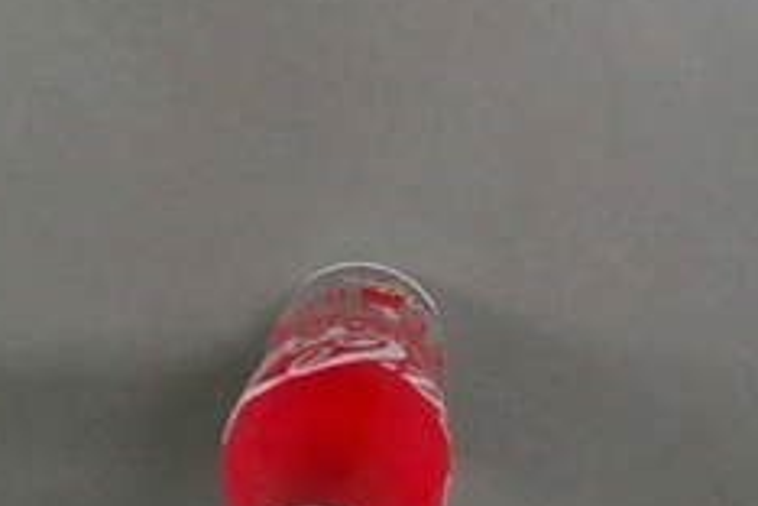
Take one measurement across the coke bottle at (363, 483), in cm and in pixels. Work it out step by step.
Physical size ≈ 4.6 cm
Edge pixels: (225, 483), (445, 483)
Size in pixels = 445 − 225 = 220 px
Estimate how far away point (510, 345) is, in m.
0.385
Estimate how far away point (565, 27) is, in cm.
36.8
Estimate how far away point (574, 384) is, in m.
0.387
